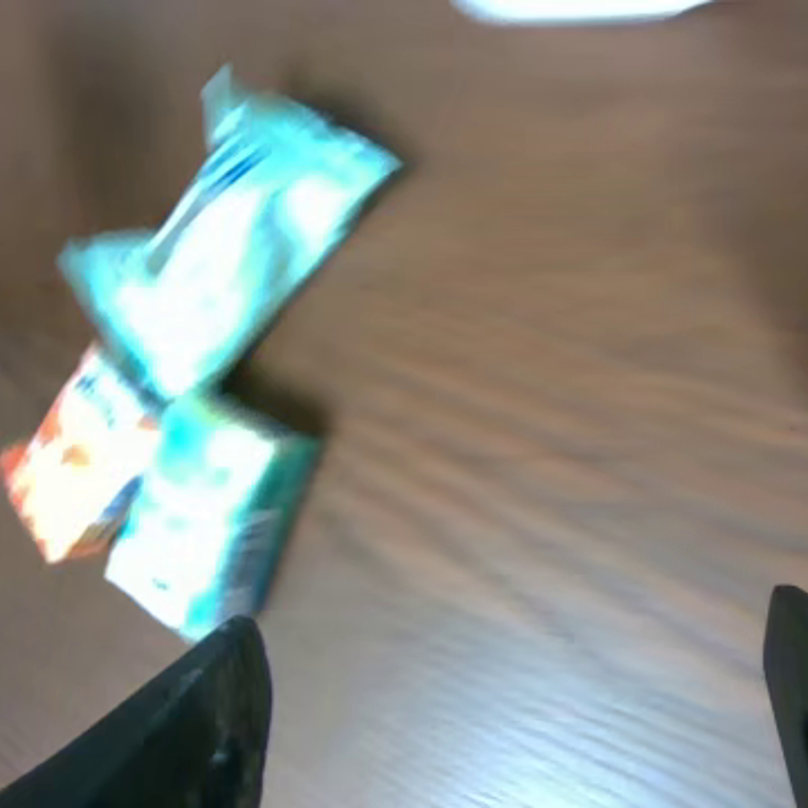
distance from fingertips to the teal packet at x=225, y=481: 17.3 centimeters
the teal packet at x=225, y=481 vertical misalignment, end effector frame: down 5.4 centimeters
